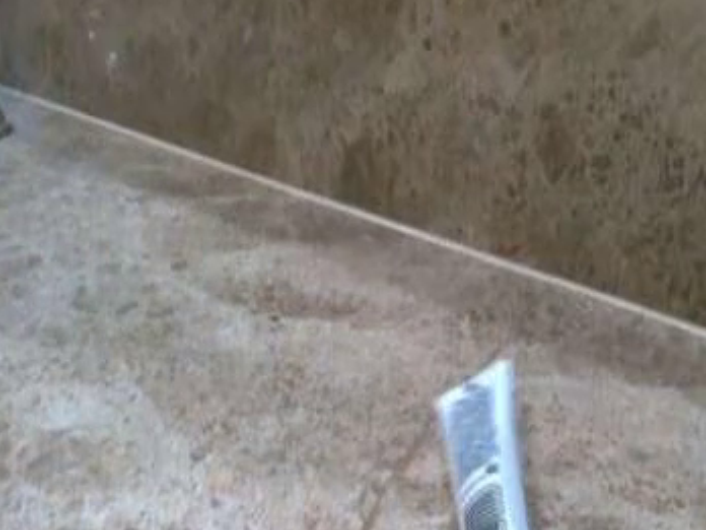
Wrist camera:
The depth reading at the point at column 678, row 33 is 10.9 in.
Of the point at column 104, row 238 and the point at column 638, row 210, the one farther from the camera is the point at column 104, row 238.
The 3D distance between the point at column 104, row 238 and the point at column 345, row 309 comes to 6.4 in.
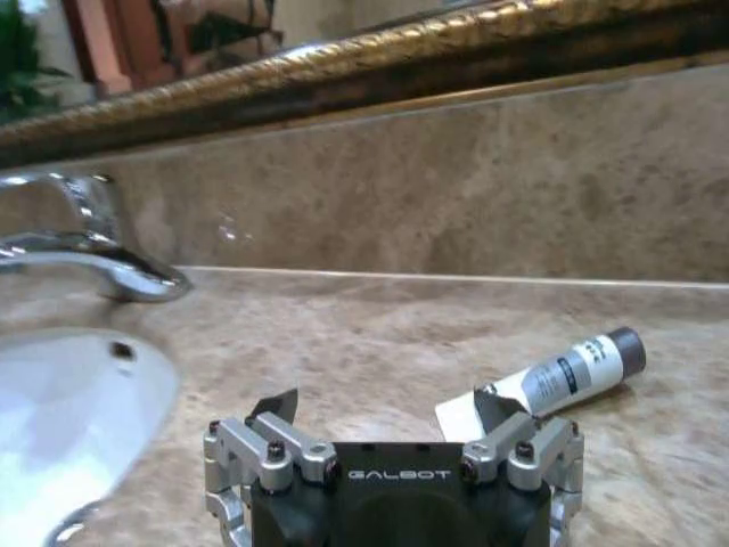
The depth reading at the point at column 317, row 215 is 16.2 in.
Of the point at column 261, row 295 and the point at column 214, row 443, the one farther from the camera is the point at column 261, row 295.
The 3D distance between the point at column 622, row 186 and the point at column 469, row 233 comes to 4.9 in.
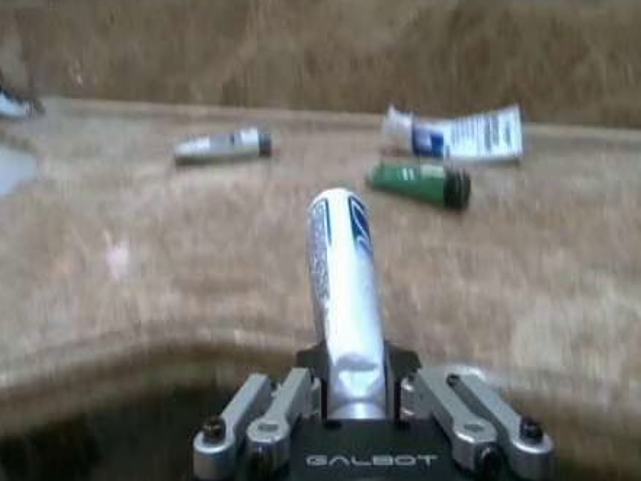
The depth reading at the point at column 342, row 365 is 7.6 in.
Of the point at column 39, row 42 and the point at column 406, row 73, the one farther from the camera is the point at column 39, row 42.
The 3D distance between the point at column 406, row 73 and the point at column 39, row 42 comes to 23.3 in.
